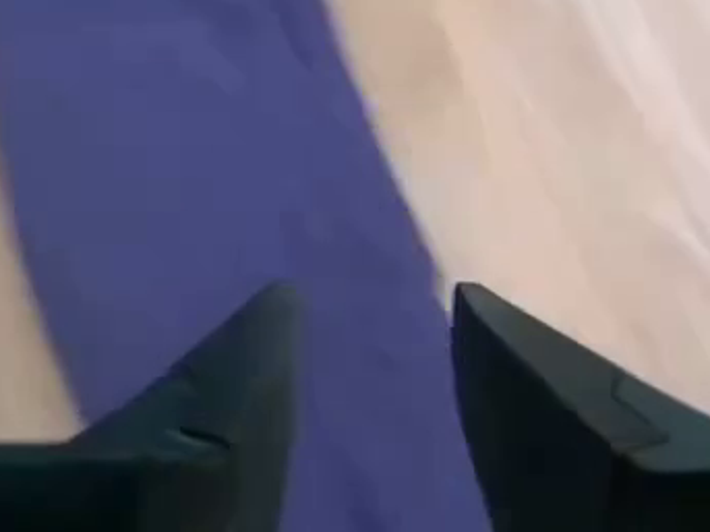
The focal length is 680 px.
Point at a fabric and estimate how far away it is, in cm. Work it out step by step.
Pixel: (199, 176)
Edge pixels: (18, 236), (375, 143)
Size in the image = √((375 − 18)² + (236 − 143)²) = 369 px
Physical size ≈ 11.5 cm
Depth = focal length × physical size / size in the image = 680 × 11.5 / 369 = 21.2 cm
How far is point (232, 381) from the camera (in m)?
0.070
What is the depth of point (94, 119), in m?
0.215
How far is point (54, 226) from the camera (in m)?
0.196
